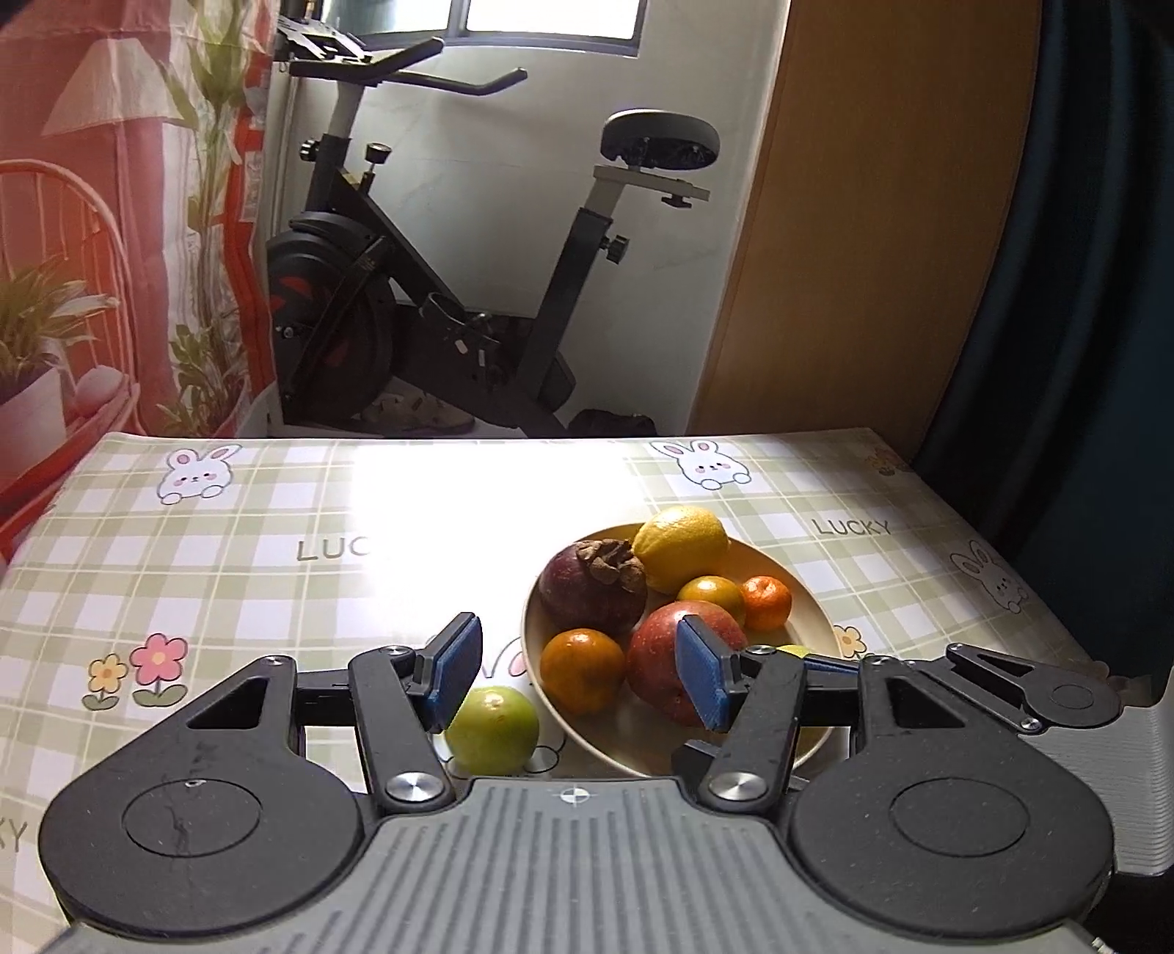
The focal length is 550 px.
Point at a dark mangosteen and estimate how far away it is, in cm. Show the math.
Position in the image: (591, 588)
Edges: (536, 587), (647, 587)
Size in the image = 647 - 536 = 111 px
Physical size ≈ 6.1 cm
Distance from the camera = focal length · physical size / size in the image = 550 · 6.1 / 111 = 30.2 cm
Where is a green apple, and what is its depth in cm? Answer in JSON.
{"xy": [492, 727], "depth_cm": 22.5}
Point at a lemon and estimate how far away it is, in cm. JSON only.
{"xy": [679, 536], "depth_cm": 32.9}
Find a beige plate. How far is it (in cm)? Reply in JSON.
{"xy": [803, 605], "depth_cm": 33.9}
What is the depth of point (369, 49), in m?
0.986
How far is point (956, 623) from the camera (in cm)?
36.7
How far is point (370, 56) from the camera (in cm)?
79.6
